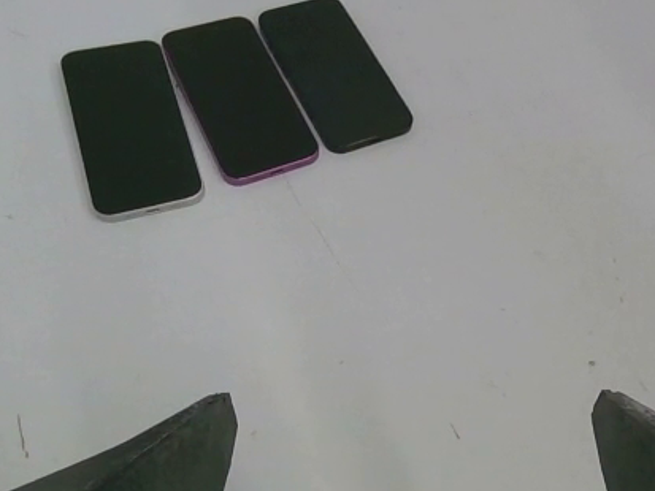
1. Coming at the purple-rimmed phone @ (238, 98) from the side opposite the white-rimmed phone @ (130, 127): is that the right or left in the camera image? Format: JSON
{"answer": "right"}
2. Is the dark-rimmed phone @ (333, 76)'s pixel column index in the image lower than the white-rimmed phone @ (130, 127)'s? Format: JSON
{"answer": "no"}
